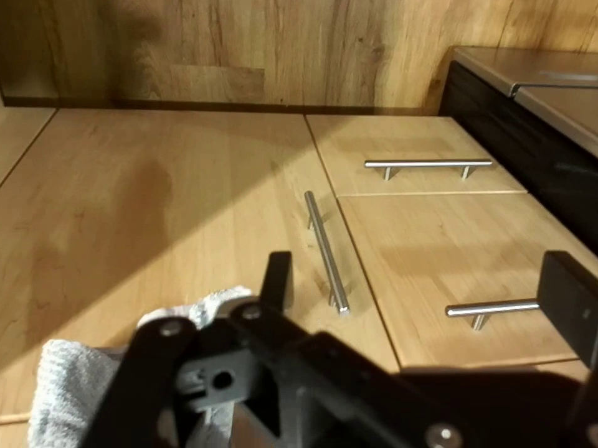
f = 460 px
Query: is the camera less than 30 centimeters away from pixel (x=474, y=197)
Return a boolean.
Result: false
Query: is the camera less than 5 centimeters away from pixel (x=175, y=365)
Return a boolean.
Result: false
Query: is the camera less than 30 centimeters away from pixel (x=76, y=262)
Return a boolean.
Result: false
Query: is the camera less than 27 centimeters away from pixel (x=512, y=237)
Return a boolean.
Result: false
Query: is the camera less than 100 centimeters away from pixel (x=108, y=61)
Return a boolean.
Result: true
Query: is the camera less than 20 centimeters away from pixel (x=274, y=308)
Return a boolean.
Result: true
